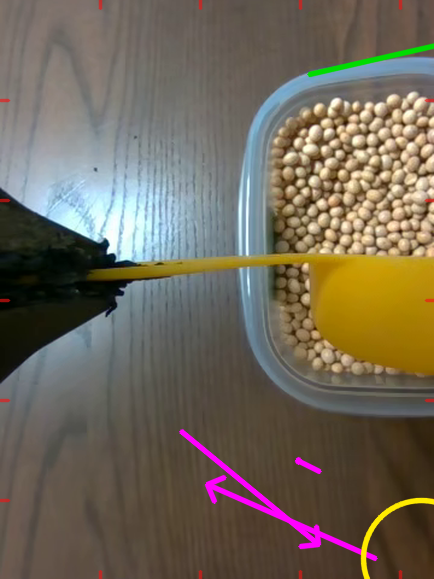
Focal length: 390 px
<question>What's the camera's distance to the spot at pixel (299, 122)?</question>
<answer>About 0.195 meters.</answer>
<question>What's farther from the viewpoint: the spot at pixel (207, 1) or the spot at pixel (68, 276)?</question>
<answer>It would be the spot at pixel (207, 1).</answer>
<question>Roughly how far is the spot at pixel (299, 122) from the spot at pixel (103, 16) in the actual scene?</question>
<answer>About 0.224 meters, straight-line.</answer>
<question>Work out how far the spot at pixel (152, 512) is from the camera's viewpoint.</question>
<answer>Looks like 0.258 meters.</answer>
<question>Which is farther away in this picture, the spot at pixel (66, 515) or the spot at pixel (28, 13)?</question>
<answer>The spot at pixel (28, 13).</answer>
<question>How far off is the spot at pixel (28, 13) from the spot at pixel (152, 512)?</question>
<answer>Best guess: 0.408 meters.</answer>
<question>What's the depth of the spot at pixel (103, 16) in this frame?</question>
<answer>It's about 0.306 meters away.</answer>
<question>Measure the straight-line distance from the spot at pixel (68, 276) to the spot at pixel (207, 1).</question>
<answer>Best guess: 0.304 meters.</answer>
